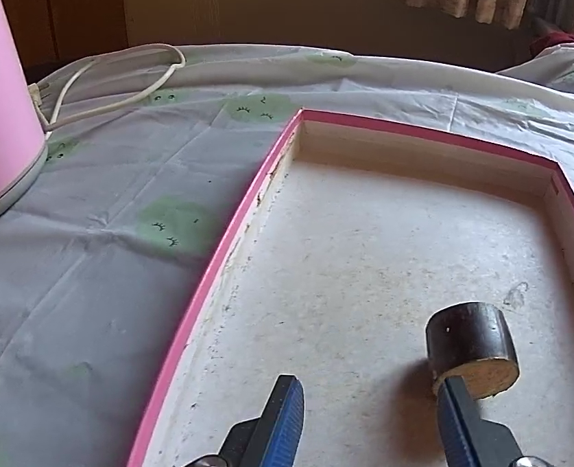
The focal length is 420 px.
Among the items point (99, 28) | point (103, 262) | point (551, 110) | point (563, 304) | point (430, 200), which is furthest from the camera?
point (99, 28)

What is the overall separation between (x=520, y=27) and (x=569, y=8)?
0.535 ft

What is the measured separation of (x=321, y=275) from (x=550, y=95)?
0.372 m

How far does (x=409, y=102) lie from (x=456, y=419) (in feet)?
1.038

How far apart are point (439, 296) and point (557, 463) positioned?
98mm

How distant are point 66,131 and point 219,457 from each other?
1.214 feet

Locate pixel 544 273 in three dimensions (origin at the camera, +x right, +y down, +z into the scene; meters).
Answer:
(0.144, 0.021, 0.205)

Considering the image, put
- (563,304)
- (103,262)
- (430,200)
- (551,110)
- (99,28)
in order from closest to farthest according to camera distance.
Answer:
(563,304), (103,262), (430,200), (551,110), (99,28)

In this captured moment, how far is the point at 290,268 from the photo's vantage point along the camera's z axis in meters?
0.210

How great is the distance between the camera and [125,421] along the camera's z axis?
152 millimetres

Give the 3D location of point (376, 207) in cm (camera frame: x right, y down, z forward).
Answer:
(5.3, -1.6, 24.7)

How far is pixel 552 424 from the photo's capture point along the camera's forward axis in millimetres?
139

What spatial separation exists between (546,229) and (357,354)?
6.28 inches

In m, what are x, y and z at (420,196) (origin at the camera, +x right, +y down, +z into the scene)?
(0.083, -0.024, 0.257)

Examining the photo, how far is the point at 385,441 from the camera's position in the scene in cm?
14.2

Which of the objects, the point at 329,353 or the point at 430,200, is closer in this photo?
the point at 329,353

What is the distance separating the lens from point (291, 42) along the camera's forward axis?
1298 mm

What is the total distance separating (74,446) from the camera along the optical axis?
0.143m

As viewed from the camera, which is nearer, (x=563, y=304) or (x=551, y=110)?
(x=563, y=304)

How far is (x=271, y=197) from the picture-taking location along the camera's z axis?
24.8 cm

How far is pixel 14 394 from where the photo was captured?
161mm

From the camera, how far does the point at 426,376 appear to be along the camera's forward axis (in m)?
0.162
